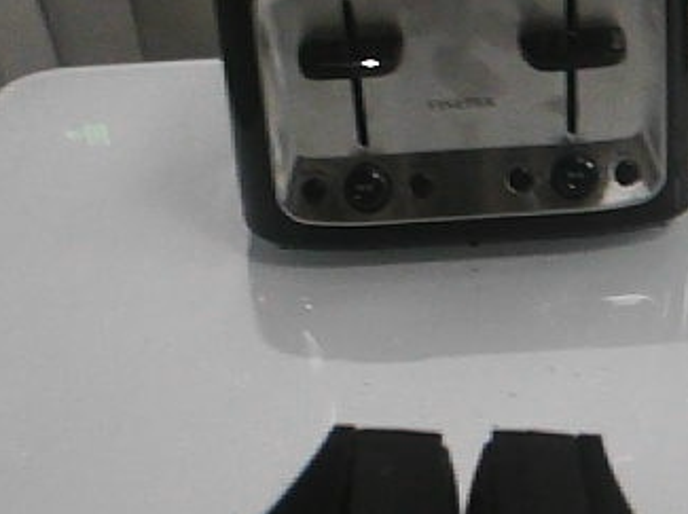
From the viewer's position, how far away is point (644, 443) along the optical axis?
1.443 ft

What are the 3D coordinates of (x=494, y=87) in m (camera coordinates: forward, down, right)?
(0.549, -0.090, 0.080)

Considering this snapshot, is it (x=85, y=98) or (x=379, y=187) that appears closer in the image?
(x=379, y=187)

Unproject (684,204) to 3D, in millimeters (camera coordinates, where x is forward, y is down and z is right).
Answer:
(571, -30, 192)

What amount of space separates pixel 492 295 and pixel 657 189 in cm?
11.0

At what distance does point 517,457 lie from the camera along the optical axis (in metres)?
0.11

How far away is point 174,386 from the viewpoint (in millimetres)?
519

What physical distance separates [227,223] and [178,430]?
20.2cm

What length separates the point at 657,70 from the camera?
1.755ft

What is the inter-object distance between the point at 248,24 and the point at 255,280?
0.471ft

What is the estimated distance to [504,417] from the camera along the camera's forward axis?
1.529 feet

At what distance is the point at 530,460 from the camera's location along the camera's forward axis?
108mm

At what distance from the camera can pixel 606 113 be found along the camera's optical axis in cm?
55.2

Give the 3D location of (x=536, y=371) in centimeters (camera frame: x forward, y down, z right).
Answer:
(49.3, 5.5, 9.3)

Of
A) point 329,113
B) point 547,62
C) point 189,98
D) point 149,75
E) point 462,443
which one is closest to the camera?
point 462,443

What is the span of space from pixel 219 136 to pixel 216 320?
25.1 cm

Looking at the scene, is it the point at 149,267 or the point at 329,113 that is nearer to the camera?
the point at 329,113

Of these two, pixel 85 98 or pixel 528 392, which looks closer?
pixel 528 392

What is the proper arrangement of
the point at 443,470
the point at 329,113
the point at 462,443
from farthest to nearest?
the point at 329,113 → the point at 462,443 → the point at 443,470

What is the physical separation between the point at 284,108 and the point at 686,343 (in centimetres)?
24.3

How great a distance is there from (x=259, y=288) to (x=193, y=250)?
0.07m

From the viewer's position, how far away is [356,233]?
587 millimetres

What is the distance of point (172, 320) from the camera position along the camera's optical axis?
1.879 feet
